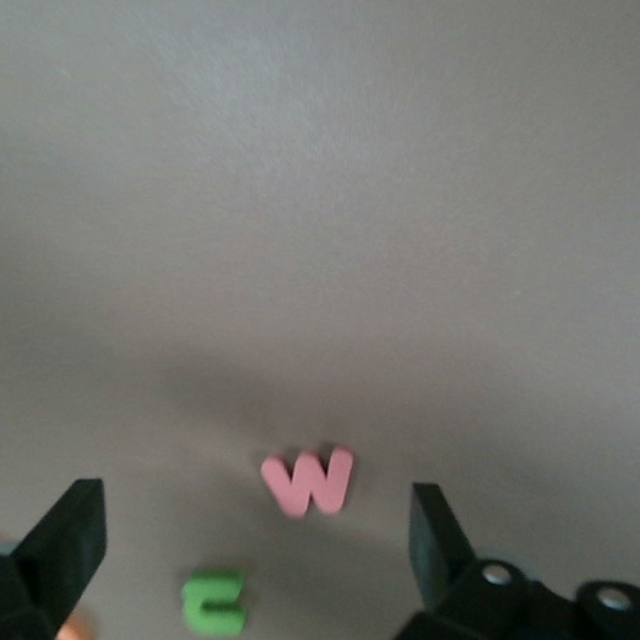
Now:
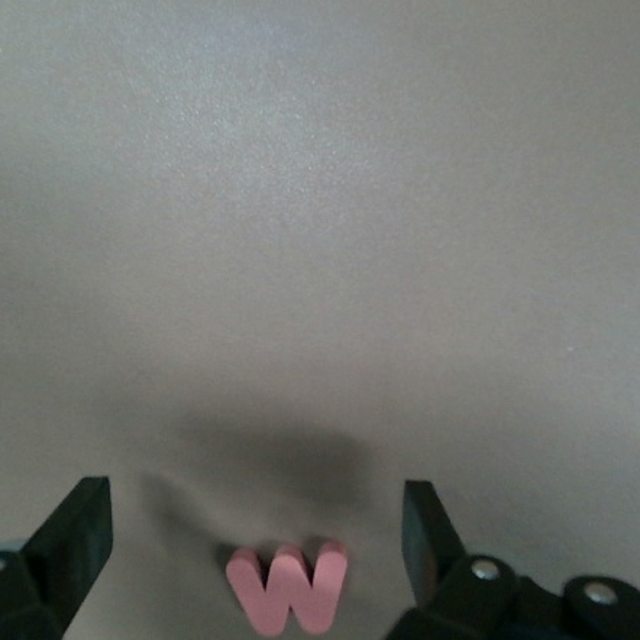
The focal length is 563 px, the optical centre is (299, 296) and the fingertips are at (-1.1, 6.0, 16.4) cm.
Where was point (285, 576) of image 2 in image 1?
[305, 472]
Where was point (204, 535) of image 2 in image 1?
[242, 445]
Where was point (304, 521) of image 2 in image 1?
[319, 431]
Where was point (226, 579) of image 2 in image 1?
[261, 476]
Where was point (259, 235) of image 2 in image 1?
[277, 214]
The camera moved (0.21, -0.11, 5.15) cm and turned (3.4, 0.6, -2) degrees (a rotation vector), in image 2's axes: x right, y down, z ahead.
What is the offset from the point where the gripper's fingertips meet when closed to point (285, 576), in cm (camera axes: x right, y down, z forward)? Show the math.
Match in image 1: (305, 472)
Lens distortion: small
Corrected for the turn = (305, 472) rotated by (-3.4, -0.6, 2) degrees = (292, 509)
Disparity in y = 509 - 576 = -67 px
Pixels from centre = 509 - 296 = 213 px
Depth = (focal length · move down - pixels from centre · move ahead) / disparity = (563 · (-0.11) - 213 · 5.15) / (-67) = (-61.93 - 1096.95) / (-67) = -1158.88 / (-67) = 17.3 cm
Right of the camera = (x - centre x) · depth / focal length = (285 - 299) · 17.3 / 563 = -0.4 cm
Down from the camera = (y - centre y) · depth / focal length = (576 - 296) · 17.3 / 563 = 8.6 cm
Offset = (right, down, depth) - fingertips = (-0.4, 8.6, 17.3) - (-1.1, 6.0, 16.4) = (0.7, 2.6, 0.9) cm
Is that point where the fingertips would close? no
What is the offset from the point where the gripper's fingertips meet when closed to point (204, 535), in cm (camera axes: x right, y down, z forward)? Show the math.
Match in image 1: (242, 445)
Lens distortion: small
Corrected for the turn = (242, 445) rotated by (-3.4, -0.6, 2) degrees = (229, 479)
Disparity in y = 479 - 535 = -56 px
Pixels from centre = 479 - 296 = 183 px
Depth = (focal length · move down - pixels from centre · move ahead) / disparity = (563 · (-0.11) - 183 · 5.15) / (-56) = (-61.93 - 942.45) / (-56) = -1004.38 / (-56) = 17.9 cm
Right of the camera = (x - centre x) · depth / focal length = (204 - 299) · 17.9 / 563 = -3.0 cm
Down from the camera = (y - centre y) · depth / focal length = (535 - 296) · 17.9 / 563 = 7.6 cm
Offset = (right, down, depth) - fingertips = (-3.0, 7.6, 17.9) - (-1.1, 6.0, 16.4) = (-1.9, 1.6, 1.5) cm
Is that point where the fingertips would close? no
